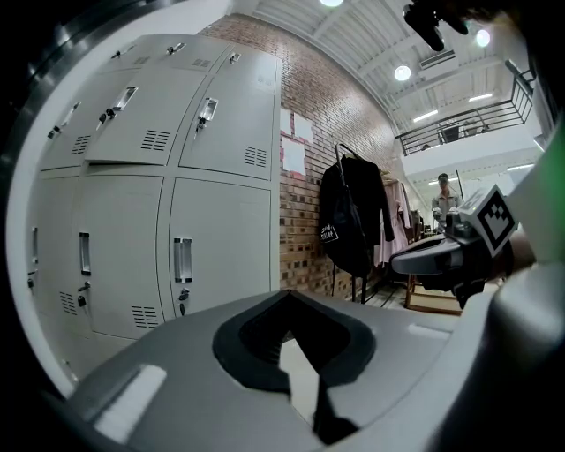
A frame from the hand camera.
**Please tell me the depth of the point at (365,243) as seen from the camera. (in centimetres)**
I'd say 70.8 centimetres.

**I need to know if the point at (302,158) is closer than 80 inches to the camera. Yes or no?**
yes

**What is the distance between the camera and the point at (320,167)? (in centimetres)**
109.5 centimetres from the camera.

